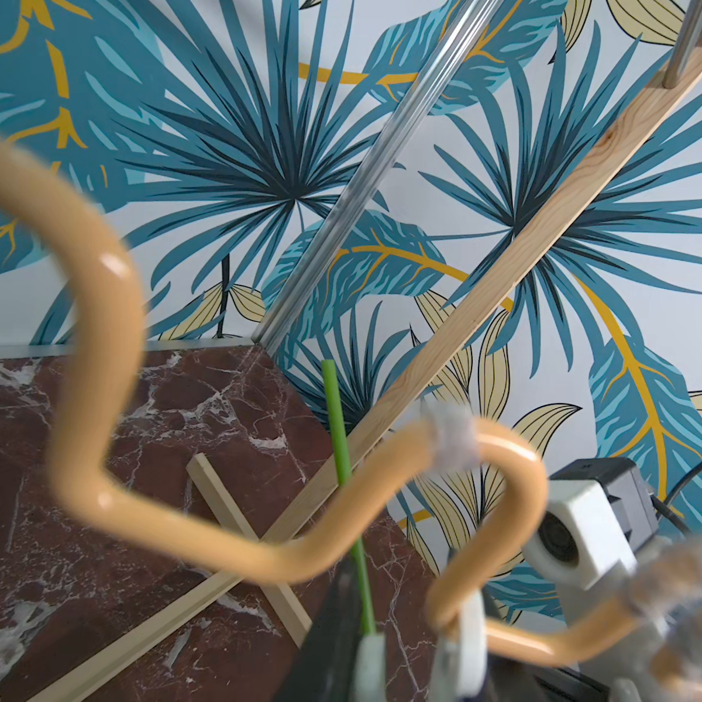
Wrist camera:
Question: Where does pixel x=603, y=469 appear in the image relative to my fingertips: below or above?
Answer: Above.

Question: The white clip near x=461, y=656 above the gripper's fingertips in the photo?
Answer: No.

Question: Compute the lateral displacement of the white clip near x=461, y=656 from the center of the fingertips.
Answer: Right: 9 mm.

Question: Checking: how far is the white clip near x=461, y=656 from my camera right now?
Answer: 66 mm.

